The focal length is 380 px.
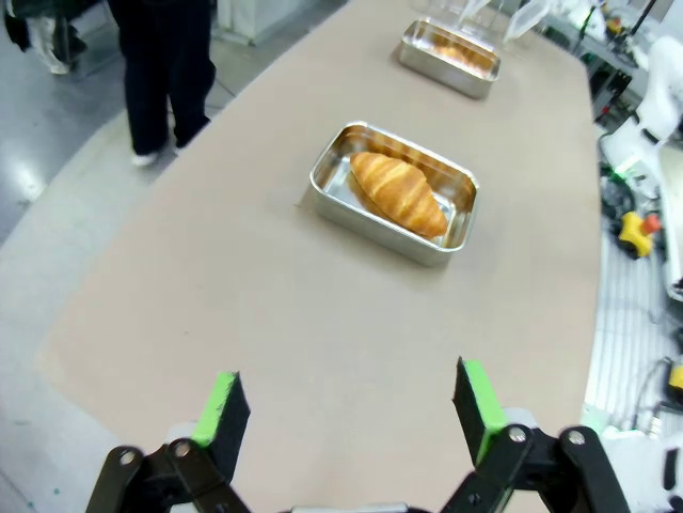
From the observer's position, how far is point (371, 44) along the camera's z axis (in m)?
0.63

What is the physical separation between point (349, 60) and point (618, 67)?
1.62 m

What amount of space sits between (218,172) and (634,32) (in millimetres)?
2285

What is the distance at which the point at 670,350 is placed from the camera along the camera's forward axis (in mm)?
633

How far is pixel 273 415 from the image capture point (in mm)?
343

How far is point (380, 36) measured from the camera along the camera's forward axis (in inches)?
25.53

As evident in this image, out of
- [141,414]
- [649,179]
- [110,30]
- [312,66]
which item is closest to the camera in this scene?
[141,414]

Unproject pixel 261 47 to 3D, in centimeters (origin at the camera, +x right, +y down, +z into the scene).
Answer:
(-48.7, -127.5, 185.5)

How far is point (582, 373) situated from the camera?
16.54 inches

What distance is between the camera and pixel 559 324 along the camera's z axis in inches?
17.54

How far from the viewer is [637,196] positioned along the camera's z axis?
0.78m

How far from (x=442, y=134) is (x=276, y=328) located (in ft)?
1.26

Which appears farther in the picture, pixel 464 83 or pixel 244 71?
pixel 244 71

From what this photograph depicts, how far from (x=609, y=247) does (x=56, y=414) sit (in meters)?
1.64

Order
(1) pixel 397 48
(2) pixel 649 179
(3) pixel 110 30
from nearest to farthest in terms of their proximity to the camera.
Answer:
(1) pixel 397 48 < (2) pixel 649 179 < (3) pixel 110 30

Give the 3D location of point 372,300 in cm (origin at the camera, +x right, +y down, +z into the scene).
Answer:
(2.5, 2.6, 41.3)

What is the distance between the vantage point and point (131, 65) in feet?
3.15

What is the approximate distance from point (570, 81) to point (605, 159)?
8.81 inches

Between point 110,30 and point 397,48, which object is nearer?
point 397,48

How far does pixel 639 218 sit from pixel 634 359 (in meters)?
0.33

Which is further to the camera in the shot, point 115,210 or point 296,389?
point 115,210

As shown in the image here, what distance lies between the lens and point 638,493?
1.353 ft

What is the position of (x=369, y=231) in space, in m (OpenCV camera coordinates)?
(0.023, -0.051, 0.433)
